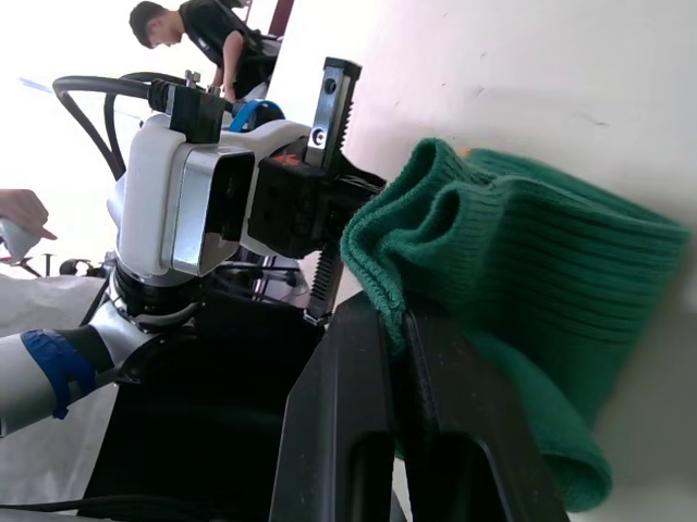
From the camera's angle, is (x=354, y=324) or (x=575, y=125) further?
(x=575, y=125)

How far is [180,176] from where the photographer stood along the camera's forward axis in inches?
5.36

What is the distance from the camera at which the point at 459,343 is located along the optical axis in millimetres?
69

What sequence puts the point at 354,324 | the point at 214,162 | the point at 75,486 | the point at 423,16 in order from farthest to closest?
1. the point at 75,486
2. the point at 423,16
3. the point at 214,162
4. the point at 354,324

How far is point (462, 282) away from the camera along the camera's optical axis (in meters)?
0.09

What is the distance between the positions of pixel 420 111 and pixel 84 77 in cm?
18.5

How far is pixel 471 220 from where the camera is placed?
8.3cm

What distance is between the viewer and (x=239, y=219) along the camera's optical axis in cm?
17.8

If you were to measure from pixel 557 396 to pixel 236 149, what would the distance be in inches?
5.05

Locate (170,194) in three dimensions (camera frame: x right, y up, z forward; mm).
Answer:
(-57, 21, 137)

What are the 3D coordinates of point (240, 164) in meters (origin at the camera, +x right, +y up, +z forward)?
(-0.040, 0.035, 0.158)

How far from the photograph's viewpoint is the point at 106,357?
32.1cm

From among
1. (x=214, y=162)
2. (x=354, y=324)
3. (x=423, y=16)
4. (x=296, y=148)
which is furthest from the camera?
(x=423, y=16)

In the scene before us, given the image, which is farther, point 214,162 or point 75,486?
point 75,486

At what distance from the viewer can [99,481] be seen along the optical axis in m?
0.57

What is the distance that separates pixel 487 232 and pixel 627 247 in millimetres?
43

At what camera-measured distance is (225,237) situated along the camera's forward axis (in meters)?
0.17

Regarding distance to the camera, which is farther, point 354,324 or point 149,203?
point 149,203

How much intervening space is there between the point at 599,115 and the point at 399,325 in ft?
0.42

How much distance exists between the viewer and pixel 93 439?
0.58 metres

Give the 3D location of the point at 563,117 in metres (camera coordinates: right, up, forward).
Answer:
(0.084, 0.055, 0.166)

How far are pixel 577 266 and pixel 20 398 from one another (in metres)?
0.34
